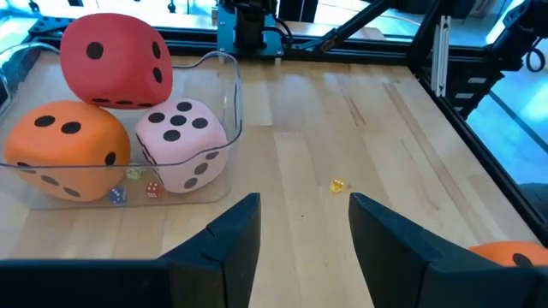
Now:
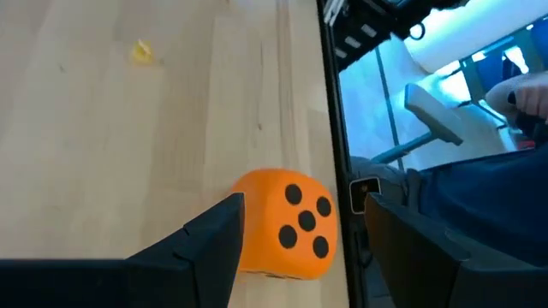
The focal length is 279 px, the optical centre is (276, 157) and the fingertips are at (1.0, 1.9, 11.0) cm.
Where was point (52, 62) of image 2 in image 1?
[298, 214]
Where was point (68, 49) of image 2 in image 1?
[301, 201]
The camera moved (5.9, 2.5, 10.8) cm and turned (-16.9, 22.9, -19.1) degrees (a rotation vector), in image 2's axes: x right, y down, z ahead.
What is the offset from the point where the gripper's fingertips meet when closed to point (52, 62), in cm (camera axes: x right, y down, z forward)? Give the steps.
Match in image 1: (298, 214)
Lens distortion: small
With the camera's turn undone = (298, 214) rotated by (16.9, -22.9, 19.1) degrees = (178, 117)
Shift in x = 178 − 52 = 126 px
Pixels from centre = 178 − 276 = -98 px
Depth = (focal length × move right − pixels from centre × move ahead) / shift = (279 × 5.9 − (-98) × 10.8) / 126 = (1646.1 − (-1058.4)) / 126 = 2704.5 / 126 = 21.5 cm
Right of the camera ≈ -17.6 cm
Down from the camera ≈ -7.4 cm
Offset = (right, down, depth) − fingertips = (-17.6, -7.4, 21.5) − (1.0, 1.9, 11.0) = (-18.6, -9.3, 10.5) cm
Would the fingertips close on that exact spot? no
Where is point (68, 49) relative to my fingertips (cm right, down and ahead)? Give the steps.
Match in image 1: (301, 201)
Lens distortion: small
With the camera's turn undone = (301, 201) rotated by (16.9, -22.9, 19.1) degrees = (185, 105)
Shift in x = 185 − 68 = 117 px
Pixels from centre = 185 − 276 = -91 px
Depth = (focal length × move right − pixels from centre × move ahead) / shift = (279 × 5.9 − (-91) × 10.8) / 117 = (1646.1 − (-982.8)) / 117 = 2628.9 / 117 = 22.5 cm
Right of the camera ≈ -17.0 cm
Down from the camera ≈ -8.9 cm
Offset = (right, down, depth) − fingertips = (-17.0, -8.9, 22.5) − (1.0, 1.9, 11.0) = (-18.0, -10.8, 11.5) cm
Would the fingertips close on that exact spot? no
